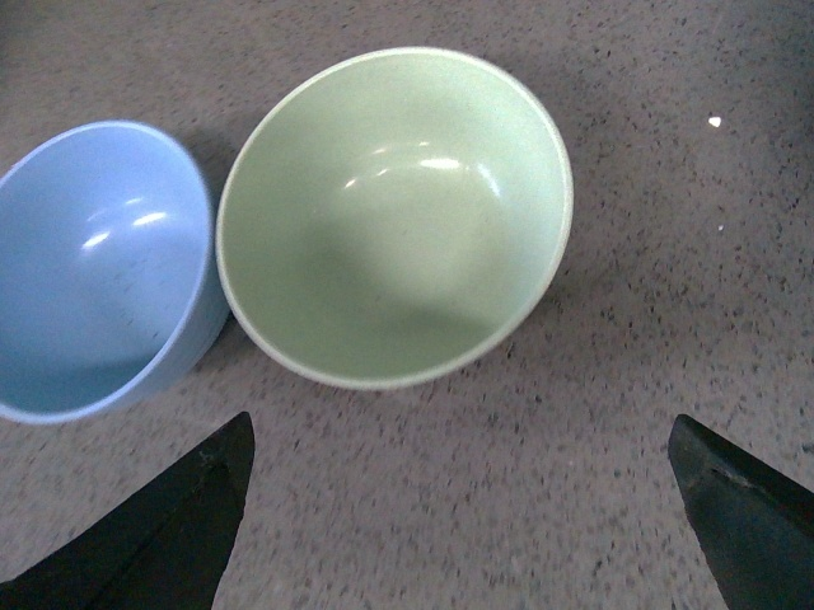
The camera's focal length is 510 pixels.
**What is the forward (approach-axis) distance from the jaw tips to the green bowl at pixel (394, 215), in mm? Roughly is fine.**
150 millimeters

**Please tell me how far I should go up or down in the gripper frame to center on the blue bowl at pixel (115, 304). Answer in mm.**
Down 59 millimeters

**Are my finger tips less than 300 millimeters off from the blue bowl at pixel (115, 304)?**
Yes

